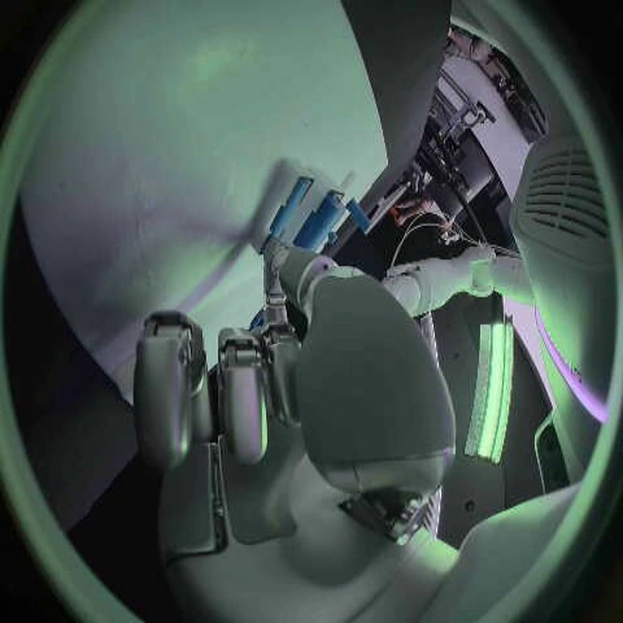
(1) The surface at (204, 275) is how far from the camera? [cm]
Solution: ~10.4 centimeters
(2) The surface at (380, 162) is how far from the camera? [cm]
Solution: ~22.4 centimeters
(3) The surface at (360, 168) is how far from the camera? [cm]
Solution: ~17.8 centimeters
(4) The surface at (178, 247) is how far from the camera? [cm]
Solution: ~6.9 centimeters
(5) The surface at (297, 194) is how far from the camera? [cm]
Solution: ~9.7 centimeters
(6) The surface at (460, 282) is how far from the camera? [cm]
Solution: ~38.2 centimeters
